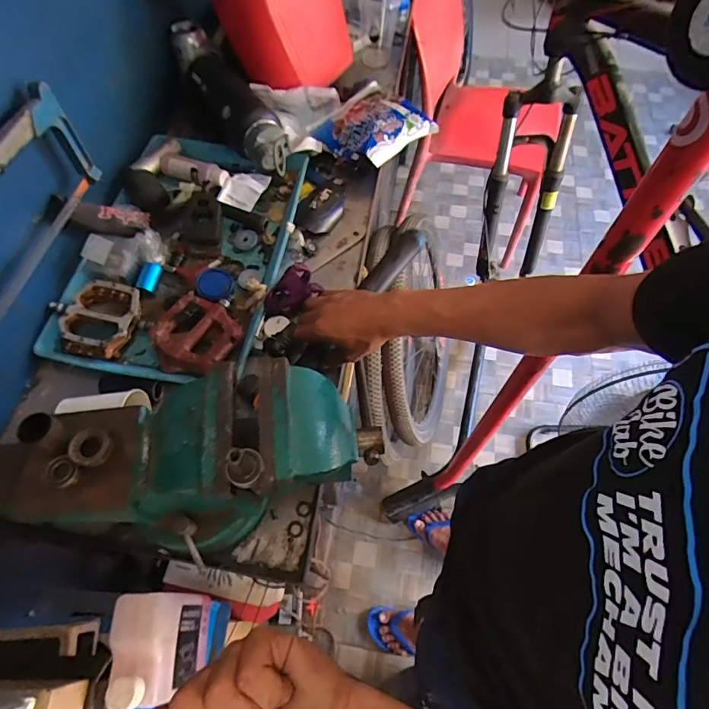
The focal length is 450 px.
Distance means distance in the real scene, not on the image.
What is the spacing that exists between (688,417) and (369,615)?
1.226 metres

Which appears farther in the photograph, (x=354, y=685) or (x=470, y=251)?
(x=470, y=251)

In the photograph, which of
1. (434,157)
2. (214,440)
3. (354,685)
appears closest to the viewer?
(354,685)

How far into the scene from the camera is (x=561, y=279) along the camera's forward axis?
47.0 cm

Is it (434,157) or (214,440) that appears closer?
(214,440)

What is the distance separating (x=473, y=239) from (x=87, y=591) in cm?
172.8

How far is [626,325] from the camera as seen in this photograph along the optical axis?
420 millimetres

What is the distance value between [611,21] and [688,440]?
0.799 m

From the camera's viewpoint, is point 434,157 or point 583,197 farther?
point 583,197

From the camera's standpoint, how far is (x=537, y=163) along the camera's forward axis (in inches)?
54.03

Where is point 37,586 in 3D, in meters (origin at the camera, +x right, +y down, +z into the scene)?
(-0.518, 0.380, 0.734)

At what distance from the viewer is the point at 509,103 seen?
0.928 metres

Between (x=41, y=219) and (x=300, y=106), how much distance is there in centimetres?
48.7

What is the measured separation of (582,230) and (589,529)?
1.916 m

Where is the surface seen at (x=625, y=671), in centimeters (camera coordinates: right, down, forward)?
(13.0, 15.2, 21.6)

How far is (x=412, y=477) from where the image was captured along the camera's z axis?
1.426 meters

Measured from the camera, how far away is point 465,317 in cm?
49.8

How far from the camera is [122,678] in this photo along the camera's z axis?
1.730 ft

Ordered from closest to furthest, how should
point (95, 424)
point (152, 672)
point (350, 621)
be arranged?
point (95, 424)
point (152, 672)
point (350, 621)

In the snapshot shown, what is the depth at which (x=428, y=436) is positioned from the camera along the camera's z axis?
4.294ft

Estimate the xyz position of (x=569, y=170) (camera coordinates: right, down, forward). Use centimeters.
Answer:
(99.2, -85.1, 207.4)

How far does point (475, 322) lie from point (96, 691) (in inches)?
24.45

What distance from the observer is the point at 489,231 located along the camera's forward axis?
1.140 m
